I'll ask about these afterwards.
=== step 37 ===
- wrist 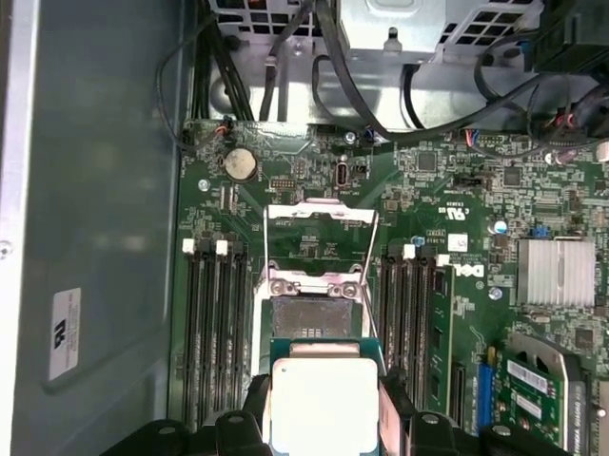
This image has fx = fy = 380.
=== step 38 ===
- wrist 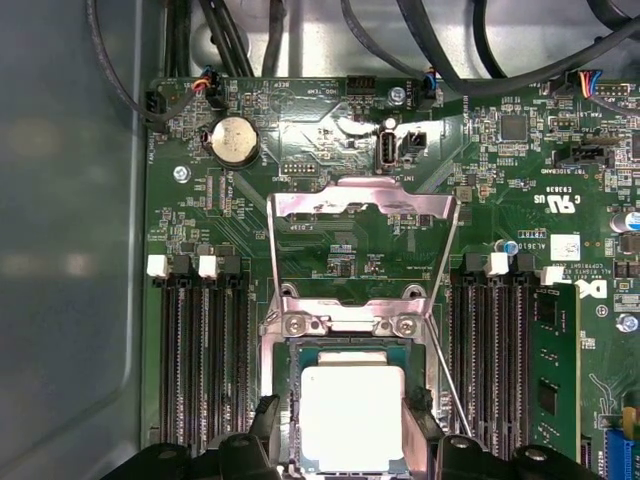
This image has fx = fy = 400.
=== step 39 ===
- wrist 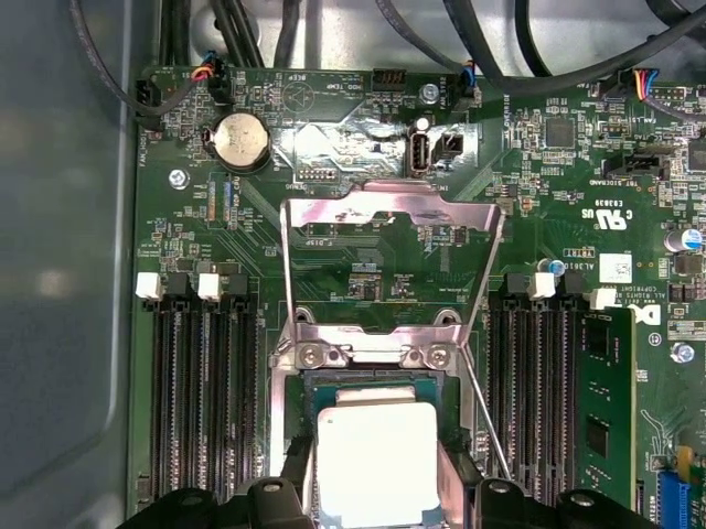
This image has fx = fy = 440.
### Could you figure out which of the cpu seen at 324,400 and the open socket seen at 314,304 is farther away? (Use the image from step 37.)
the open socket

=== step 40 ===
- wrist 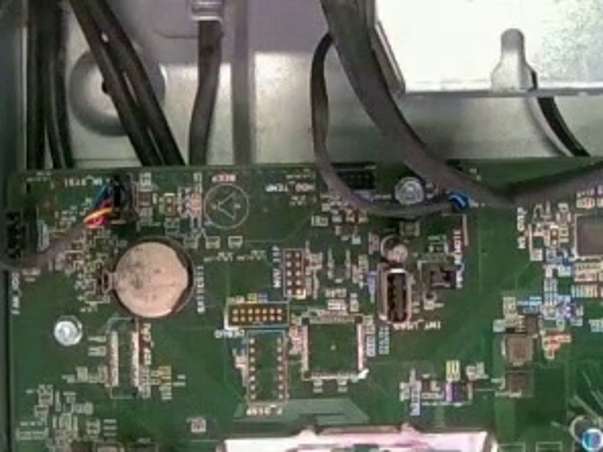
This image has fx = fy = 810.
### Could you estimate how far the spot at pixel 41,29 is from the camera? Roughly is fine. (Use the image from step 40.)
~237 millimeters

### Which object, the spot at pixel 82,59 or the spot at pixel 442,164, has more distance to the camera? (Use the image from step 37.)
the spot at pixel 442,164

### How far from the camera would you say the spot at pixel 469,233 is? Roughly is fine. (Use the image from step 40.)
~226 millimeters

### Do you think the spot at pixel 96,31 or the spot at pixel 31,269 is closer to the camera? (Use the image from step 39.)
the spot at pixel 31,269

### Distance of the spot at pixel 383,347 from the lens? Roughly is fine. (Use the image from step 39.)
~159 millimeters

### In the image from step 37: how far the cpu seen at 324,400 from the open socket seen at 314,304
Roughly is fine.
~96 millimeters

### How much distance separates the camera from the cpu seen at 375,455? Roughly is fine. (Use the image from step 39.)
~149 millimeters

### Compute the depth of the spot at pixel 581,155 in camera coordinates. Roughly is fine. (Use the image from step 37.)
~252 millimeters

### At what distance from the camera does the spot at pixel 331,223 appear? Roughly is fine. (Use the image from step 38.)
~174 millimeters

